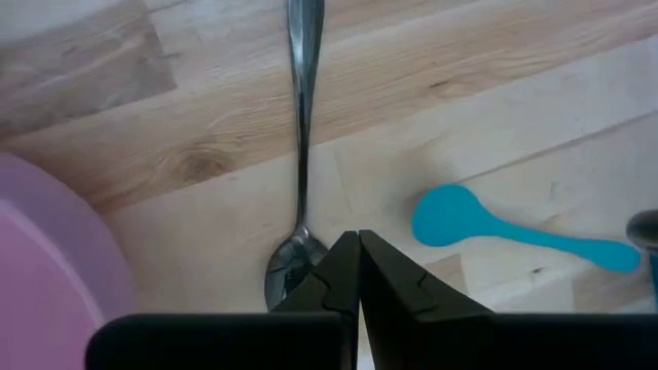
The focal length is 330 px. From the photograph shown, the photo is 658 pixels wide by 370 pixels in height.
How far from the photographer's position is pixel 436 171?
7.18 inches

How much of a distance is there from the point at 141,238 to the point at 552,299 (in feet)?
0.83

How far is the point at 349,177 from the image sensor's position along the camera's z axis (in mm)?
174

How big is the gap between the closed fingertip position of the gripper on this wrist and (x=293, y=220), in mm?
71

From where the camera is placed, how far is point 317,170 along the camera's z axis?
170 millimetres

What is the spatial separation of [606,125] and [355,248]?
0.20 metres

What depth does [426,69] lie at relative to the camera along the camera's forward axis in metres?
0.17

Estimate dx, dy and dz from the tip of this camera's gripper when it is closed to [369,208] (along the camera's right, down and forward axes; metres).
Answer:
(0.011, -0.008, 0.071)

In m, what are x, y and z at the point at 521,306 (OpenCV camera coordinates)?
(0.126, 0.078, 0.218)

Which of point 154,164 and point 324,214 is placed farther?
point 324,214

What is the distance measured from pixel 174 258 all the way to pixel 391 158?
0.12 m

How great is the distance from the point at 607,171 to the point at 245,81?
0.22 meters

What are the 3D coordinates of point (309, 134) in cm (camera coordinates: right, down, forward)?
(-1.0, -2.7, 16.5)

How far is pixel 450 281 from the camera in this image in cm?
20.2

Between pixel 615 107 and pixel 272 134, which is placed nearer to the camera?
pixel 272 134

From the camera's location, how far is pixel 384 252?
0.287ft

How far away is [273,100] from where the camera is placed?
15.8 centimetres

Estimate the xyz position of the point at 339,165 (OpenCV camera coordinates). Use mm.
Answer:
(4, -11, 172)

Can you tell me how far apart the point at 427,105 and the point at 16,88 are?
18.4 cm

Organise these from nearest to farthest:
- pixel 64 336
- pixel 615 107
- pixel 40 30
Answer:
pixel 40 30
pixel 64 336
pixel 615 107

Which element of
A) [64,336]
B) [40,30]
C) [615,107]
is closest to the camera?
[40,30]

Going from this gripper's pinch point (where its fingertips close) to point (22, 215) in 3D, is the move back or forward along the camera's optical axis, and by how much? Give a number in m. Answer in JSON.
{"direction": "back", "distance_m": 0.024}

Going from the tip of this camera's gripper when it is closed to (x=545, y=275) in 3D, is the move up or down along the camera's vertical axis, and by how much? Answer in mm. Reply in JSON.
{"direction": "down", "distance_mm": 38}

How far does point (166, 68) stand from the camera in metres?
0.15

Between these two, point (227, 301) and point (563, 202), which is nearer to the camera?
point (227, 301)

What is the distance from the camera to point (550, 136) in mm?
190

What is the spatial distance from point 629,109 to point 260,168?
8.57 inches
